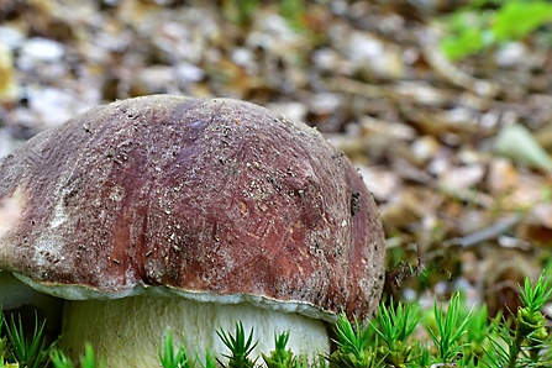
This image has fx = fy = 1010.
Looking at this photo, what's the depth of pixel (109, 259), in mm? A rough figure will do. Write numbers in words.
two hundred fifty-nine millimetres
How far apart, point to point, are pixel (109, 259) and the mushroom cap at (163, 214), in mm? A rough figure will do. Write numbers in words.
eighteen millimetres
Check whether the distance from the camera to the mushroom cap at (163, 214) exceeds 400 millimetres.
no
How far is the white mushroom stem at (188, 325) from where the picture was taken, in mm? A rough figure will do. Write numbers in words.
two hundred eighty-three millimetres
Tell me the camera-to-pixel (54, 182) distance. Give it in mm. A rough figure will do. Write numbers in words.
two hundred seventy-four millimetres
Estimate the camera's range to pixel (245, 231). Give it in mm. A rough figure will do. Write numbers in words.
two hundred sixty-four millimetres
